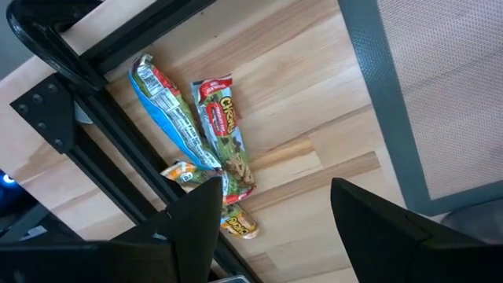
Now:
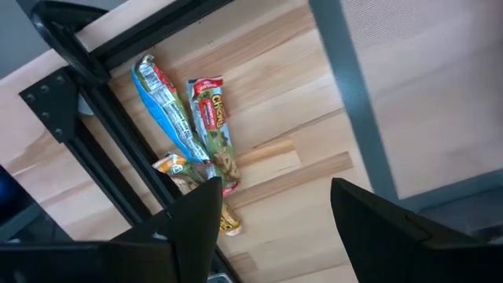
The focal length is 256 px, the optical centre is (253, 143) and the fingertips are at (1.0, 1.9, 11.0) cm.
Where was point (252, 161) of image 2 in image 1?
[268, 163]
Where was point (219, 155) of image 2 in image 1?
[232, 161]
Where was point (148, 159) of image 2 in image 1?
[155, 166]
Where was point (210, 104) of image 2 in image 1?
[219, 109]
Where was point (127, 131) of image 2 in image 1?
[130, 138]
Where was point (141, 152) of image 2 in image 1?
[146, 160]
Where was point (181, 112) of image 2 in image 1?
[188, 117]
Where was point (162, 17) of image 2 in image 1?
[159, 10]
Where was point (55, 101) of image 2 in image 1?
[50, 110]
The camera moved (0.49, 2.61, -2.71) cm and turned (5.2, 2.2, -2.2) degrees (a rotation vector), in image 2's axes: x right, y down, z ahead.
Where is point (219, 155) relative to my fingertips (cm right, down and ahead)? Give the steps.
Same point in image 1: (232, 161)
Lens distortion: small
Corrected for the turn = (232, 161) rotated by (-5.2, -2.2, 2.2) degrees = (221, 184)
Shift in y = 184 - 155 = 29 px
Pixels from centre = 184 - 143 = 41 px
Depth = (focal length · move down - pixels from centre · move ahead) / shift = (256 · 2.61 - 41 · (-2.71)) / 29 = (668.16 - (-111.11)) / 29 = 779.27 / 29 = 26.9 cm
Right of the camera = (x - centre x) · depth / focal length = (219 - 253) · 26.9 / 256 = -3.6 cm
Down from the camera = (y - centre y) · depth / focal length = (155 - 143) · 26.9 / 256 = 1.3 cm
From the fingertips = (right, down, depth) - fingertips = (-3.6, 1.3, 26.9) - (1.0, 1.9, 11.0) = (-4.6, -0.6, 15.9) cm
Between the fingers? no
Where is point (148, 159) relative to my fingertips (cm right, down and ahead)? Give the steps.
Same point in image 1: (155, 166)
Lens distortion: small
Corrected for the turn = (155, 166) rotated by (-5.2, -2.2, 2.2) degrees = (141, 186)
Shift in y = 186 - 159 = 27 px
Pixels from centre = 186 - 143 = 43 px
Depth = (focal length · move down - pixels from centre · move ahead) / shift = (256 · 2.61 - 43 · (-2.71)) / 27 = (668.16 - (-116.53)) / 27 = 784.69 / 27 = 29.1 cm
Right of the camera = (x - centre x) · depth / focal length = (148 - 253) · 29.1 / 256 = -11.9 cm
Down from the camera = (y - centre y) · depth / focal length = (159 - 143) · 29.1 / 256 = 1.8 cm
From the fingertips = (right, down, depth) - fingertips = (-11.9, 1.8, 29.1) - (1.0, 1.9, 11.0) = (-12.9, -0.1, 18.1) cm
Between the fingers? no
